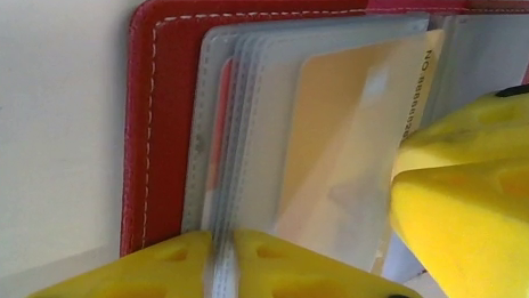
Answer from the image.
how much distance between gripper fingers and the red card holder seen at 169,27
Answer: The red card holder seen at 169,27 is 2.0 inches away.
